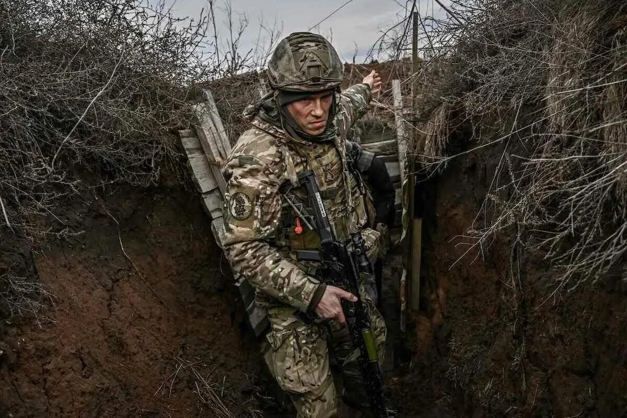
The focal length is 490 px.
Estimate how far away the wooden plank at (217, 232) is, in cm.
380.3
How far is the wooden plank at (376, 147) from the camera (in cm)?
459.8
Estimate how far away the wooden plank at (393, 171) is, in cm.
456.2
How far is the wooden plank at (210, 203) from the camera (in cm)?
388.3
